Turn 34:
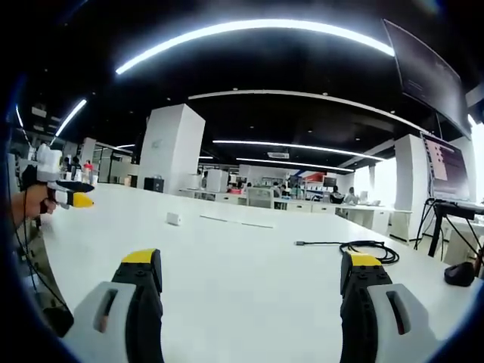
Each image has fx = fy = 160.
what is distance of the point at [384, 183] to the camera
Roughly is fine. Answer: 13 ft
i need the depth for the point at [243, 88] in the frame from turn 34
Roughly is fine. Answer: 9 ft
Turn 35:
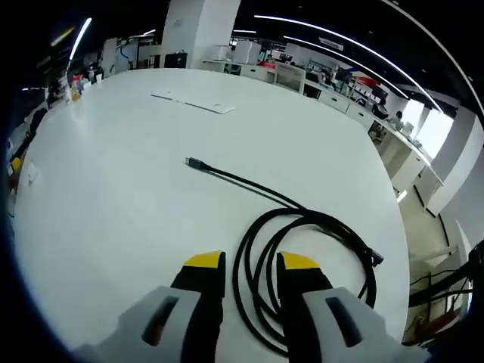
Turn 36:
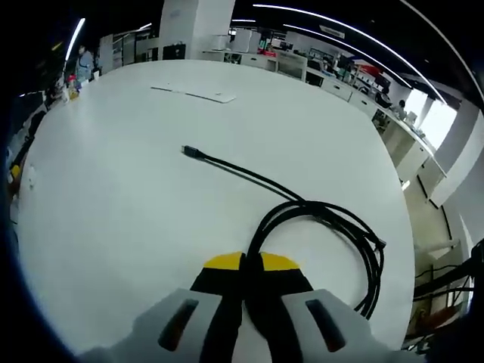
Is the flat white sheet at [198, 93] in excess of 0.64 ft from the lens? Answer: Yes
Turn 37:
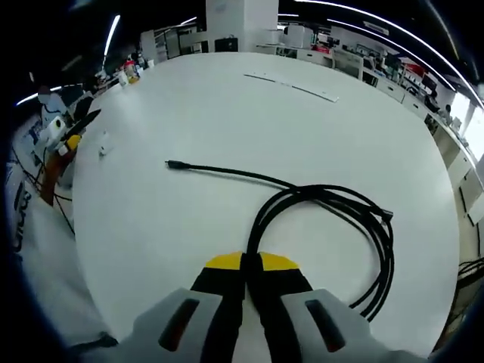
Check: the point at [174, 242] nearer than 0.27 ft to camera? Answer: No
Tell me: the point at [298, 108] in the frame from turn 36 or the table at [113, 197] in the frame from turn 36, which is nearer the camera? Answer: The table at [113, 197] in the frame from turn 36
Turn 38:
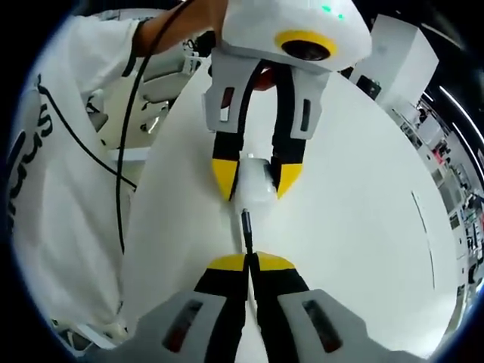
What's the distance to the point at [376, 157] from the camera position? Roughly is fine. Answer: 1 ft
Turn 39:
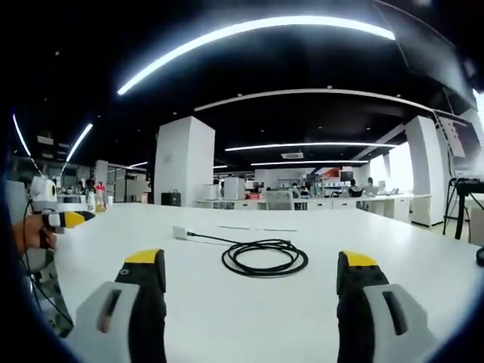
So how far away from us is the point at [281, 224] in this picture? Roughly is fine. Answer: 2 ft
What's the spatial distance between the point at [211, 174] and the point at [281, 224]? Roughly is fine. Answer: 12 ft
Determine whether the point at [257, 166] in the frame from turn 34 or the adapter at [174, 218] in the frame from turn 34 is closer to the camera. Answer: The adapter at [174, 218] in the frame from turn 34
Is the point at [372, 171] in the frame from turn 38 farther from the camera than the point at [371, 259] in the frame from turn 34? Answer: Yes
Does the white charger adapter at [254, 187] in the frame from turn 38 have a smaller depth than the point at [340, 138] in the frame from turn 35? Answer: Yes
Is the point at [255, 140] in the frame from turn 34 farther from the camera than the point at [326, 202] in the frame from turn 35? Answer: Yes
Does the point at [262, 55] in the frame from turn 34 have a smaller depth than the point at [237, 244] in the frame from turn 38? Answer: No
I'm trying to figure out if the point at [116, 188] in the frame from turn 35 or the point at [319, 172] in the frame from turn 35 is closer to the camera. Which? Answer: The point at [116, 188] in the frame from turn 35
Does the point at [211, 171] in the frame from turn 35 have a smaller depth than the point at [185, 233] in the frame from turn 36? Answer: No
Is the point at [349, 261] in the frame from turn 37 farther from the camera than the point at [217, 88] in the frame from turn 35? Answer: No
